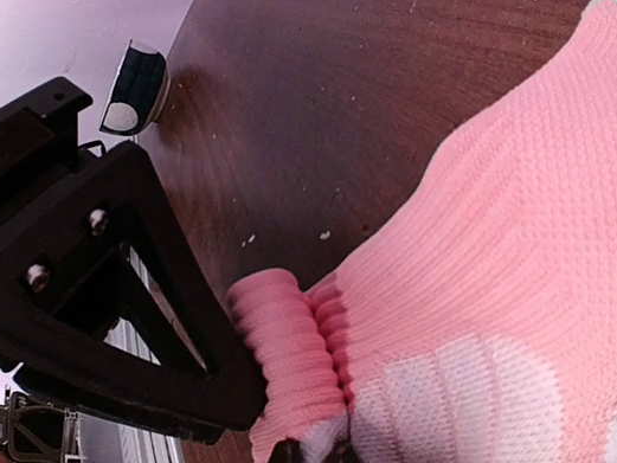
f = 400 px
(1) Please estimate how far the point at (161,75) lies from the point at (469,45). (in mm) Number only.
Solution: 401
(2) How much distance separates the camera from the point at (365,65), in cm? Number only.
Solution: 11.6
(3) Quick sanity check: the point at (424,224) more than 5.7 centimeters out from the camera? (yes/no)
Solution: yes
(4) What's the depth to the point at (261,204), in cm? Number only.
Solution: 15.4
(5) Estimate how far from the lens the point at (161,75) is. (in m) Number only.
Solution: 0.405
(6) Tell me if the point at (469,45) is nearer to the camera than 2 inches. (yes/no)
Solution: no
